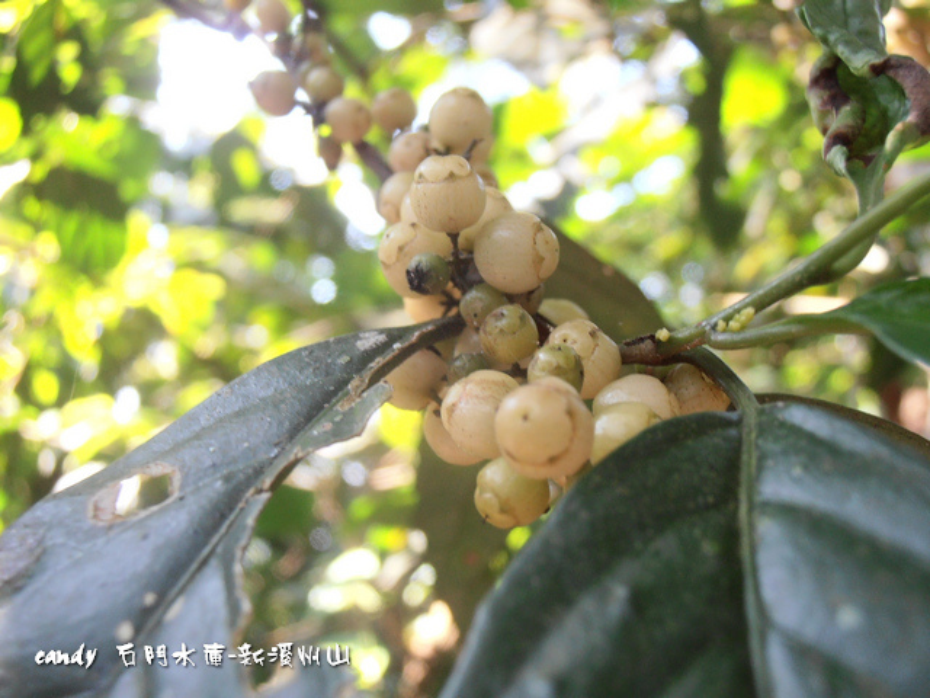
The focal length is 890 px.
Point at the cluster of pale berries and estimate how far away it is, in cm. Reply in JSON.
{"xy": [504, 329], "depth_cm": 4.9}
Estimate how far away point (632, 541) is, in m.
0.04
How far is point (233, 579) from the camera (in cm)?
4.3
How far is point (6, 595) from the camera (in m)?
0.04
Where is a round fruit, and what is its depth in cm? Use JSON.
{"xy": [545, 429], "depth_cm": 4.2}
